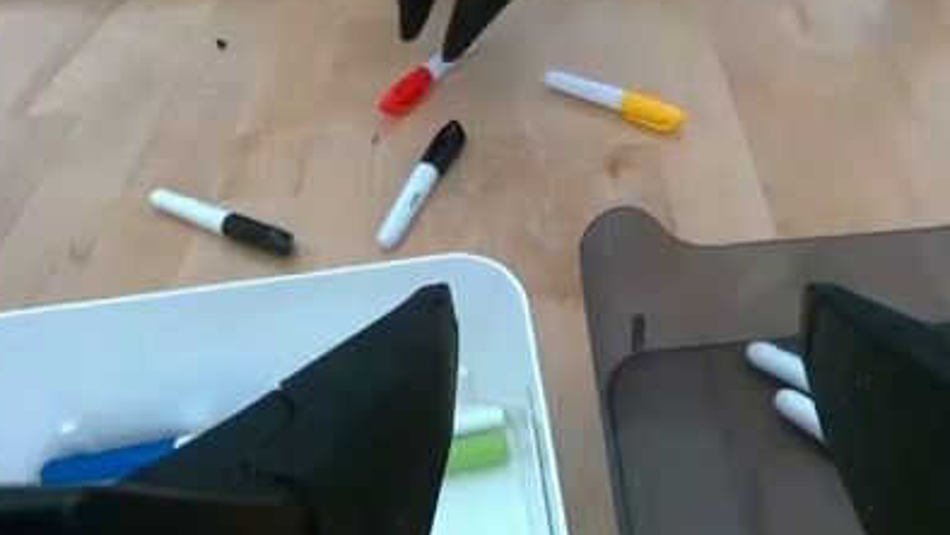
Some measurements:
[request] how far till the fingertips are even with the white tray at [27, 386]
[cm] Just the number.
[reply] 12.4
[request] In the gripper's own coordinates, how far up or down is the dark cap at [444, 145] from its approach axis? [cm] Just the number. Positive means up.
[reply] -6.9
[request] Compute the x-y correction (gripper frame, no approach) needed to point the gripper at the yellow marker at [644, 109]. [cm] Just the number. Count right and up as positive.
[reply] 4.0, -5.6
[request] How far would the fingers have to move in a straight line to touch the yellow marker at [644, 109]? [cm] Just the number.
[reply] 32.3
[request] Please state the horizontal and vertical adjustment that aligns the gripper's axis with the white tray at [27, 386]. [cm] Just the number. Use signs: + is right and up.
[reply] -18.7, -10.0
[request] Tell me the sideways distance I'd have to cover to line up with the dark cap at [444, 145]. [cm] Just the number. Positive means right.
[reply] -6.7
